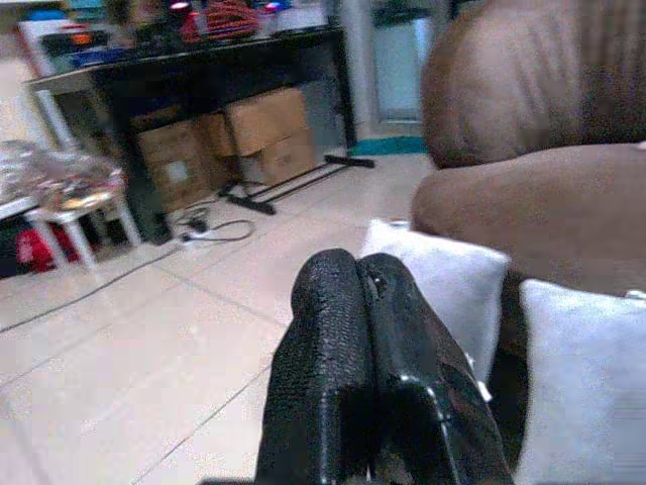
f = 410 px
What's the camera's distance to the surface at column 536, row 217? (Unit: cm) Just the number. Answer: 55.5
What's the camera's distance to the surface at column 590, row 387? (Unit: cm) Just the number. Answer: 40.9
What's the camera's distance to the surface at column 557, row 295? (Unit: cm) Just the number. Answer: 45.6
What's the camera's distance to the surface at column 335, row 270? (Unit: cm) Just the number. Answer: 7.9
